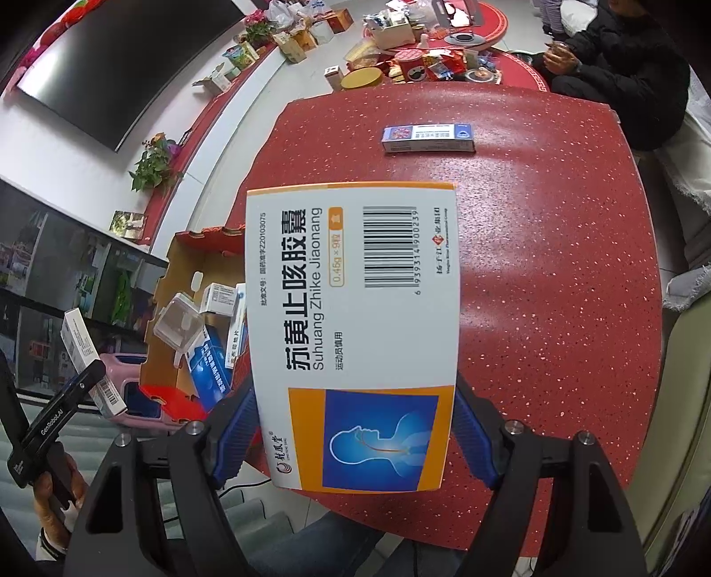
### Which of the red speckled table at (556, 275) and the open cardboard box at (178, 266) is the camera farther from?
The open cardboard box

### Tell me the distance from the viewpoint to the point at (225, 114). Roughly is fine.
58 inches

### Is the point at (505, 333) less than 7 inches away from where the picture was taken?
No

### Is the point at (531, 139) less than 20 inches away from where the picture was taken?
Yes

### Quick one: depth of the point at (481, 294)? Roughly is fine.
12 inches

### which is deeper the point at (284, 370) or the point at (433, 508)
The point at (433, 508)

### At what distance from the camera does the point at (182, 103) appear? Roughly is fine.
53 inches

### Say how far the point at (505, 333) is from the open cardboard box at (178, 266). Roughly is fine.
21 inches

